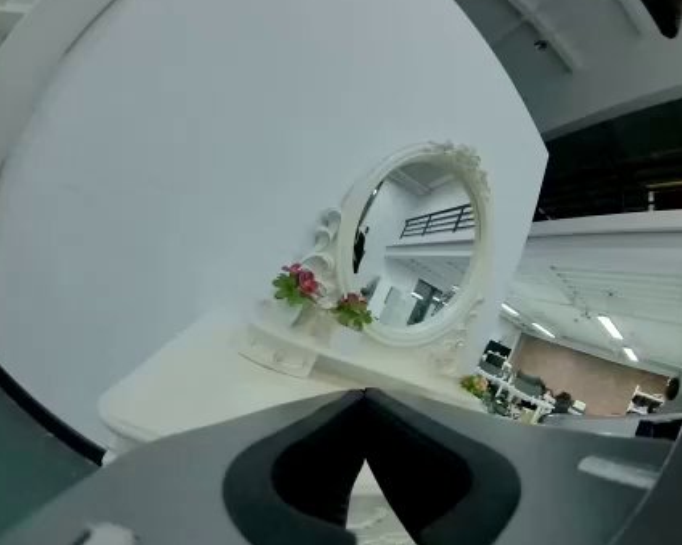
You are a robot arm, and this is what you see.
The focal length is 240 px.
> The table at 221,375 from the spot at pixel 544,245, distance?
329.5 centimeters.
> Need depth of the spot at pixel 544,245 from the camera.
231.6 centimeters.
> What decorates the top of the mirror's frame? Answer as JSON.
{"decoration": "raised, carved-looking ornament"}
> The spot at pixel 570,359 is further than the spot at pixel 330,352 by how much?
290.2 centimeters.
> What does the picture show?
A wide-angle view past a gripper shows a cream-white dressing table with an ornate oval mirror and pink flowers against a pale wall, with an office area in the background on the right.
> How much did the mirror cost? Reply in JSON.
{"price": null, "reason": "The photo doesn't show what the mirror cost."}
